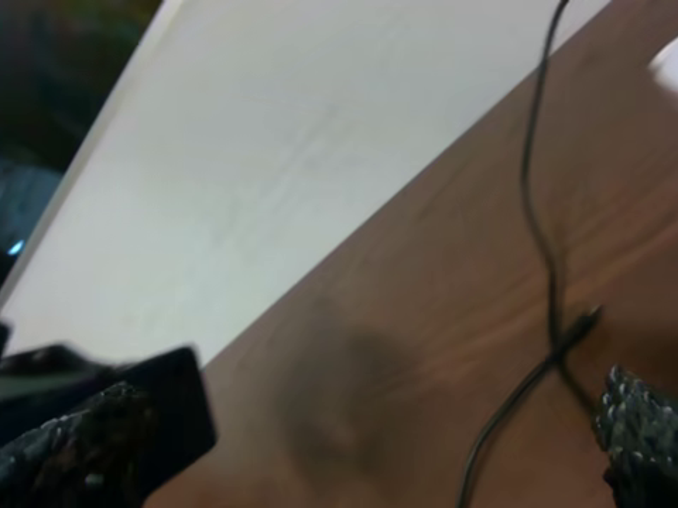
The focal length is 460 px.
In three-dimensional space, how far apart are the spot at 182,438 and the spot at 528,359? 22.8 cm
Tell me the distance from the camera to the spot at 362,141. 59.1 cm
which is deeper the spot at 379,24 or the spot at 661,486 the spot at 379,24
Find the depth of the spot at 528,359. 28.7 cm
What depth does the camera see the spot at 637,476 at? 8.0 cm
